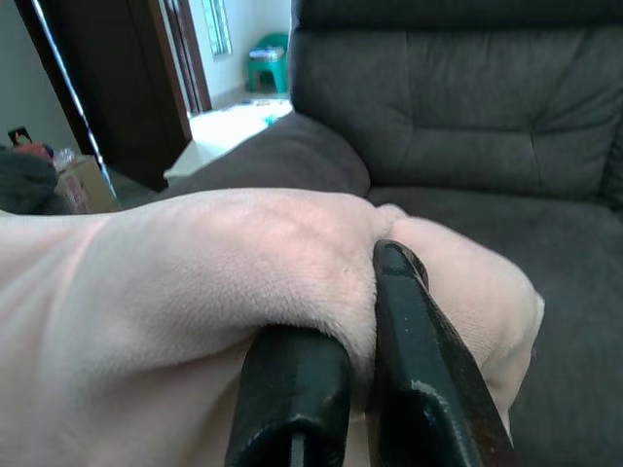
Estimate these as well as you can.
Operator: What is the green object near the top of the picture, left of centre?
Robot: A green plastic stool or chair
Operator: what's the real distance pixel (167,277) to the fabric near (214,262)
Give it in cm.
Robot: approximately 0.9 cm
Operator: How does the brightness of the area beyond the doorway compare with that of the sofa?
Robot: It is noticeably brighter
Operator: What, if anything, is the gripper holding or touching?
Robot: The gripper is grasping a soft, pale pink piece of fabric.
